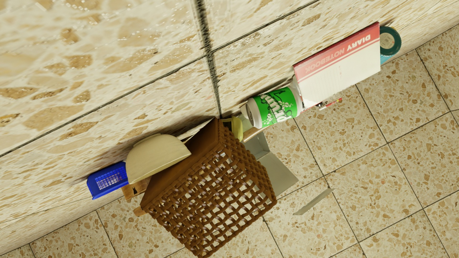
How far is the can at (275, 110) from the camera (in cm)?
90.1
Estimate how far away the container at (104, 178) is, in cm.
87.1
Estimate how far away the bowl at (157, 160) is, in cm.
73.7
